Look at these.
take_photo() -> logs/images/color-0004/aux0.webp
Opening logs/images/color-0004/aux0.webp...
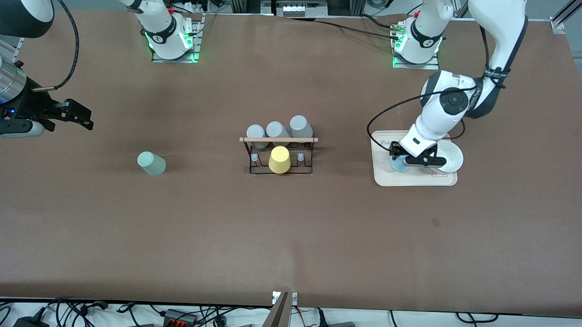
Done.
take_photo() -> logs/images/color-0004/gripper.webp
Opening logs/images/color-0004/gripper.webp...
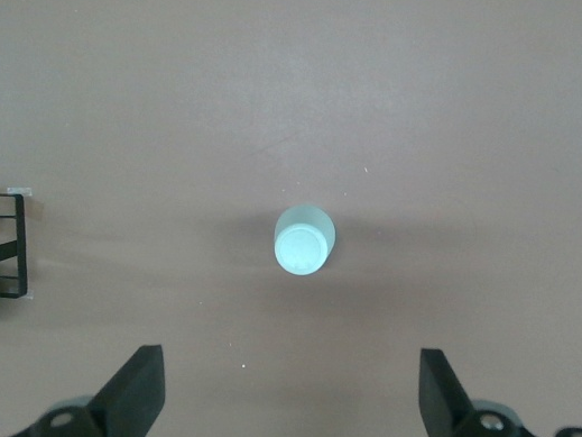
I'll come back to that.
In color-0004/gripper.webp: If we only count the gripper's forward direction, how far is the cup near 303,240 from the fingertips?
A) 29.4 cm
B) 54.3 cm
A)
